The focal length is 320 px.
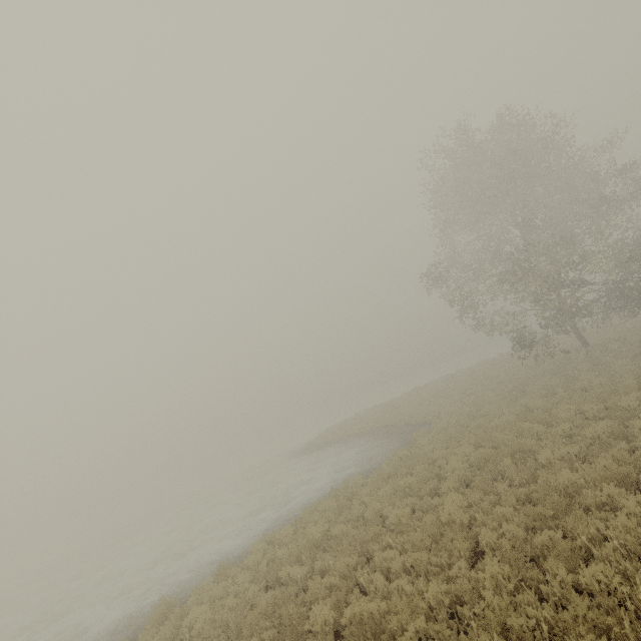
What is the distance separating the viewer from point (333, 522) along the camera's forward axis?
1092 centimetres

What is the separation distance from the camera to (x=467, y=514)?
7.96 m

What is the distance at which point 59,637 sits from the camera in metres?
11.7

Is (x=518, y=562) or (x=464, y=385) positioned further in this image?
(x=464, y=385)

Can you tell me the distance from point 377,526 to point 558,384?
1346 centimetres

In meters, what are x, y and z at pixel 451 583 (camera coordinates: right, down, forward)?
(2.52, 5.06, 6.17)

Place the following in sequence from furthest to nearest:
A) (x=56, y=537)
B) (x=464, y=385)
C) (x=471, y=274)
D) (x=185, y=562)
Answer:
(x=56, y=537) → (x=464, y=385) → (x=471, y=274) → (x=185, y=562)

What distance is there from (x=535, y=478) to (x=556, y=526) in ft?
7.32

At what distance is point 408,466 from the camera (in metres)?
13.2

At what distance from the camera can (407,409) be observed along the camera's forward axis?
26188 millimetres

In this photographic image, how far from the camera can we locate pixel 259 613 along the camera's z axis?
8039 mm

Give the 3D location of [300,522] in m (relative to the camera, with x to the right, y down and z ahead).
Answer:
(-0.75, 7.70, 12.23)

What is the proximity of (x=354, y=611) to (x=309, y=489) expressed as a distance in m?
11.9

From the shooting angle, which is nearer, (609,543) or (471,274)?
(609,543)

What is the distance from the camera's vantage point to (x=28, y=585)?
21016 mm

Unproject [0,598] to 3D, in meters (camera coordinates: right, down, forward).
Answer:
(-20.58, 17.87, 20.61)

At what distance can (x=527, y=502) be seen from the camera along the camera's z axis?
823 centimetres

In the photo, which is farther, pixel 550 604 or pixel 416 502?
pixel 416 502

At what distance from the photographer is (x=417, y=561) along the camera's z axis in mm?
7043

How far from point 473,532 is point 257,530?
10.2 meters

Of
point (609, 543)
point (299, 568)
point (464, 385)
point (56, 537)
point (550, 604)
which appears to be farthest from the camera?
point (56, 537)
